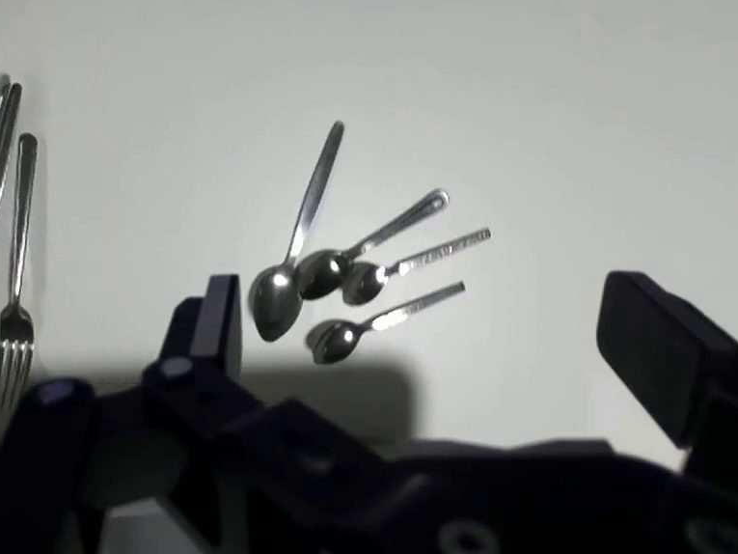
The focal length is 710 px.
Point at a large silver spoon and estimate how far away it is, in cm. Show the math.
Location: (326, 266)
Edge pixels: (299, 285), (447, 200)
Span in the image = √((447 - 299)² + (285 - 200)²) = 171 px
Physical span ≈ 12.5 cm
Depth = focal length · physical span / span in the image = 710 · 12.5 / 171 = 51.9 cm
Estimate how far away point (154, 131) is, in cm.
48.6
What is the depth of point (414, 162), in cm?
51.1
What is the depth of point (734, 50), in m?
0.519
